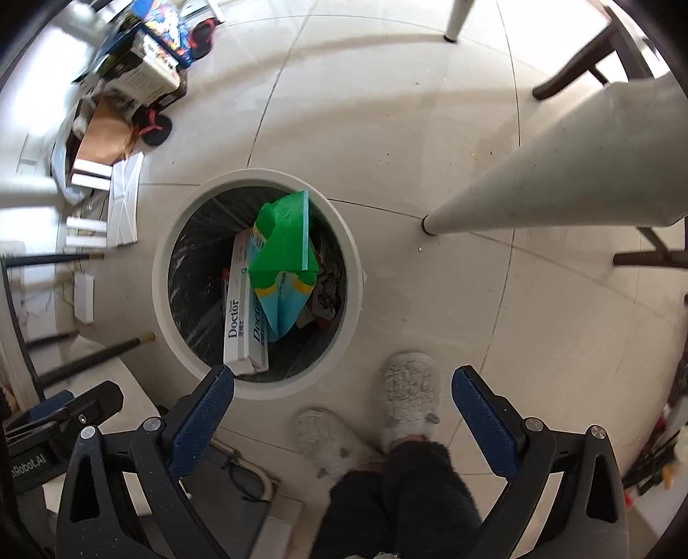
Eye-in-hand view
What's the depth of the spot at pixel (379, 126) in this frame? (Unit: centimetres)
47.0
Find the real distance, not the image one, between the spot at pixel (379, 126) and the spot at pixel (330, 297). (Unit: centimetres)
37.7
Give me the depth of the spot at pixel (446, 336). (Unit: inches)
19.9
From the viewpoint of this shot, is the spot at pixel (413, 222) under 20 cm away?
No.
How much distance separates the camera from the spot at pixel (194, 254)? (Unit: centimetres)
31.5
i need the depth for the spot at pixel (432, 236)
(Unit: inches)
19.2
